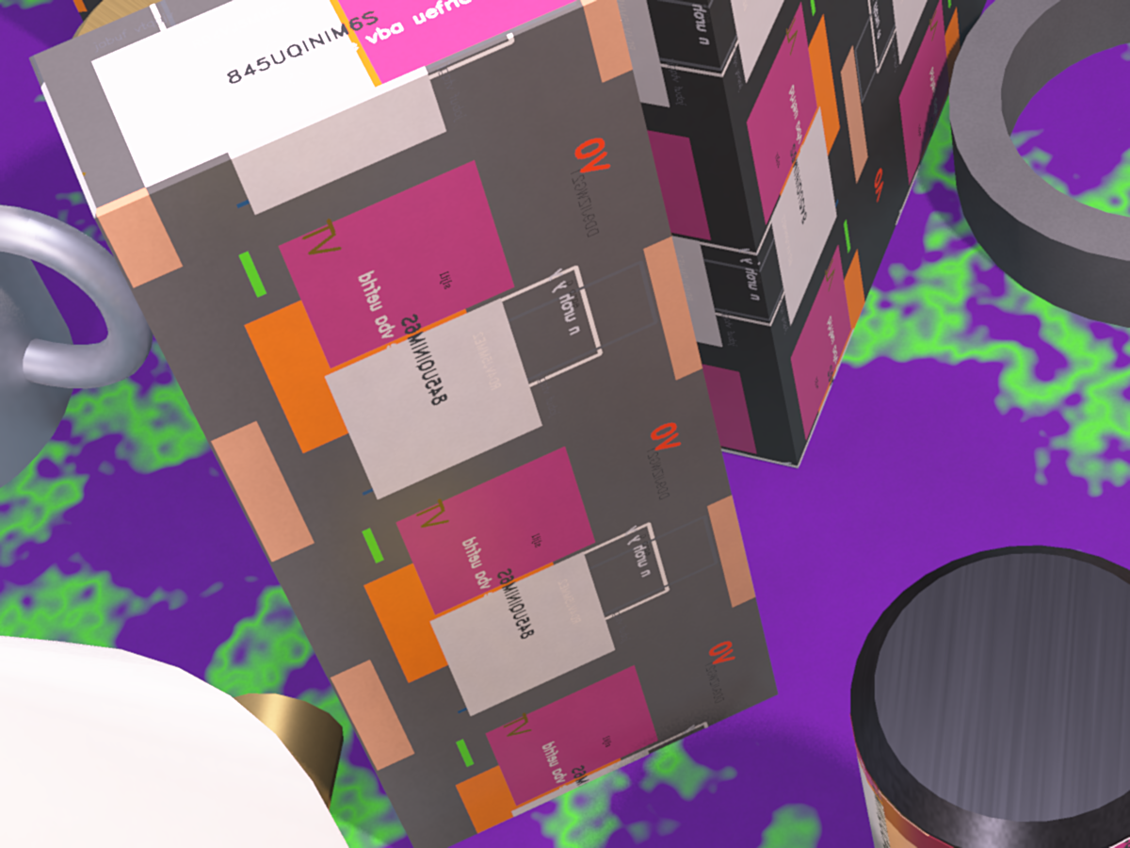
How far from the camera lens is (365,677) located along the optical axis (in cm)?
48.3

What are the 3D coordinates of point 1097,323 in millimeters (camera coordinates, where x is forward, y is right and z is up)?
(586, 118, 22)

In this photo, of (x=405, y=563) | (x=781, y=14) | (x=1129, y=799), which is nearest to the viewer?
(x=1129, y=799)

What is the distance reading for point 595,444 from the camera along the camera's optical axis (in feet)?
1.50

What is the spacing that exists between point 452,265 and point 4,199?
290mm

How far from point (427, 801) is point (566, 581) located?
65 mm

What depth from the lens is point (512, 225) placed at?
1.339 feet

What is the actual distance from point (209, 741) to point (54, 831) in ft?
0.11

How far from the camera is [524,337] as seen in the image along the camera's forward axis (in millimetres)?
429

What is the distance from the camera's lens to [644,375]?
0.45 meters

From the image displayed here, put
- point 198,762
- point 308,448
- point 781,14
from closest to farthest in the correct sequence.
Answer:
1. point 198,762
2. point 308,448
3. point 781,14

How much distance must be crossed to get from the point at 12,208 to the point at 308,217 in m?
0.19

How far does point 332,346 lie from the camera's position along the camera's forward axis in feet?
1.35

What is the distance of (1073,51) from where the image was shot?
62.7 cm

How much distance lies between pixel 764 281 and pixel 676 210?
0.080 ft

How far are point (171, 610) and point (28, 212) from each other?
94 mm

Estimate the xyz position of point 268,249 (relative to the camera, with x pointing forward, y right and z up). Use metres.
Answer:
(0.391, -0.044, 0.026)

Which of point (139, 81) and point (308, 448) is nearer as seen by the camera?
point (139, 81)

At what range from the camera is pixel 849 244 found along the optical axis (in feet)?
1.90

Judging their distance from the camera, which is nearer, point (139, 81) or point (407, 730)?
point (139, 81)

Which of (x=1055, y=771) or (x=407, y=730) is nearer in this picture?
(x=1055, y=771)

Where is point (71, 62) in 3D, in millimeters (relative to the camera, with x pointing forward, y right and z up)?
(391, -73, 54)

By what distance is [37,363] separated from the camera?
1.977ft
